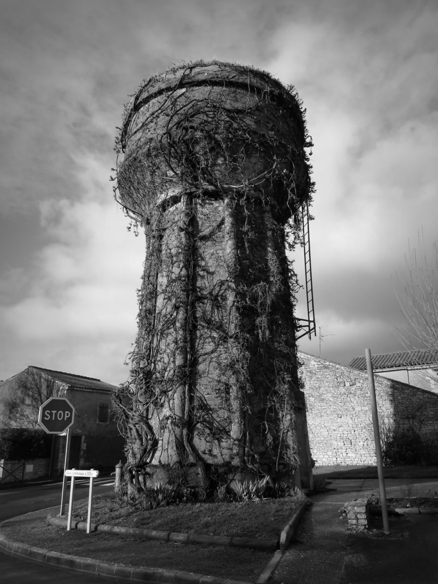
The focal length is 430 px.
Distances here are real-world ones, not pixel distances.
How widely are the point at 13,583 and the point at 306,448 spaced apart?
22.7ft

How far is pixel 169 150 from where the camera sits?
442 inches

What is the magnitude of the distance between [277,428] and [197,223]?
5392 millimetres

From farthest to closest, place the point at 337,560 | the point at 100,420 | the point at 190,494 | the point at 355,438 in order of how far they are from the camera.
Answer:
the point at 100,420, the point at 355,438, the point at 190,494, the point at 337,560

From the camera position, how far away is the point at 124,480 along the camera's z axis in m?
9.70

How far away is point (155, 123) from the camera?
11656mm

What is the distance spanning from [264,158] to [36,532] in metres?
9.83

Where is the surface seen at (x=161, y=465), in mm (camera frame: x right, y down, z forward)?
(-1215, 3682, 9188)

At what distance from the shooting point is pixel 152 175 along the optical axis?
38.9 feet

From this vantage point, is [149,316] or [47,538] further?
[149,316]

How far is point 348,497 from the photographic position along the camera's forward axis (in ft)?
30.5

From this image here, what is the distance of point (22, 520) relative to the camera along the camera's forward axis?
9281 millimetres

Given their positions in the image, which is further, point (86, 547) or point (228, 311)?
point (228, 311)

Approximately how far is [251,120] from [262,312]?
5077 mm

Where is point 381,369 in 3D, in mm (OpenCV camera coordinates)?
(10120, 4817, 27109)

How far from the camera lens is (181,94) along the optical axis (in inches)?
454

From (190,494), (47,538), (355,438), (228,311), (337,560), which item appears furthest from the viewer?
(355,438)

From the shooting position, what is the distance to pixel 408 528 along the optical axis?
685cm

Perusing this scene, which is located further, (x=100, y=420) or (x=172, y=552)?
(x=100, y=420)

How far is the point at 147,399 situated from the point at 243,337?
2.69 meters

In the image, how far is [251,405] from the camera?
9.69 m

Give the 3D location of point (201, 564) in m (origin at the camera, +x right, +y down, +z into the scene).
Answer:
(-0.22, 3.46, 5.50)

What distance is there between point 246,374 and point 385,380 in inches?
486
